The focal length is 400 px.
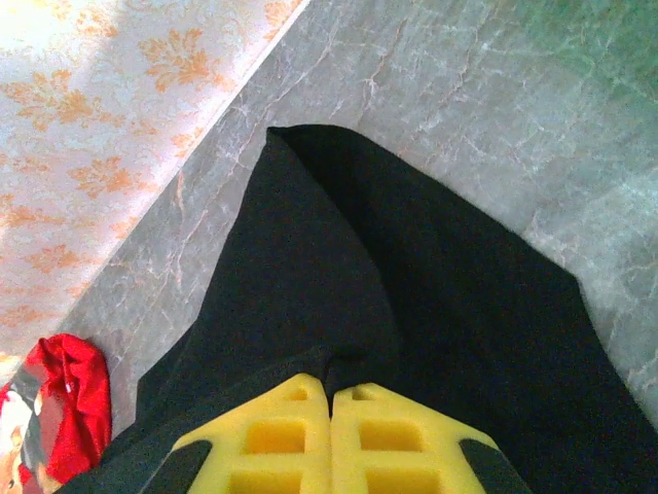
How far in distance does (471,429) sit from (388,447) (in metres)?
0.01

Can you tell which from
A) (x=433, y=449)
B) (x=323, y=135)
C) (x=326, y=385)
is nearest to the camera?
(x=433, y=449)

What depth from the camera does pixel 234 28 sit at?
29.6 cm

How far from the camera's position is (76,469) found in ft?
1.29

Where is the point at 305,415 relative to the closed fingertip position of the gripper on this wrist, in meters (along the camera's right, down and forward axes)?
(-0.005, -0.005, -0.022)

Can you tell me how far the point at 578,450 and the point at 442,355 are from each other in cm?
6.0

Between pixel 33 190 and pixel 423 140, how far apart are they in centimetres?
34.1

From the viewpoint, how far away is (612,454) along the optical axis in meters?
0.14

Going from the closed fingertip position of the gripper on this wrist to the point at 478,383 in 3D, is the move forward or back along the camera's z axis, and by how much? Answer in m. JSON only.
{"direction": "forward", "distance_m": 0.079}

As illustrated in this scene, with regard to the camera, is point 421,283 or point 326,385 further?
point 421,283

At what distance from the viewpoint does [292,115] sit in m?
0.27

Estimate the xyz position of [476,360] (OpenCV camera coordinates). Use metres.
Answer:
(0.063, 0.051, 0.175)

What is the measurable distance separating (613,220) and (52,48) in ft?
1.09

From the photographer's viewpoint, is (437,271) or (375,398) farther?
(437,271)

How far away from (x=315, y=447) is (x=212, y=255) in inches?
10.78

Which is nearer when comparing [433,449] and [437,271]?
[433,449]

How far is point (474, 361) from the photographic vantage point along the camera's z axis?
0.17m

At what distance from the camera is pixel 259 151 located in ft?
0.95

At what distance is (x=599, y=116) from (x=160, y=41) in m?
0.28

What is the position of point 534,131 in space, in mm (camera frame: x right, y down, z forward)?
(89, -50, 178)

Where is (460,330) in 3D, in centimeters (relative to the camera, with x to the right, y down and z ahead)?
(5.7, 3.9, 18.1)

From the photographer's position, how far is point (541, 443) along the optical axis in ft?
0.51

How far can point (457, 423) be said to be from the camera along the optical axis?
0.227 ft

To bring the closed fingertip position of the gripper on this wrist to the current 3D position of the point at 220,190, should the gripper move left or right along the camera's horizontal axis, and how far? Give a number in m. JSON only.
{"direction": "left", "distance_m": 0.089}

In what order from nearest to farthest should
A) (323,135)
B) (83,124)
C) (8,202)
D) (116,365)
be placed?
(323,135), (83,124), (8,202), (116,365)

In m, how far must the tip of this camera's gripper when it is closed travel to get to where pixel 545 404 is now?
0.11

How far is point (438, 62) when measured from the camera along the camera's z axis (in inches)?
8.17
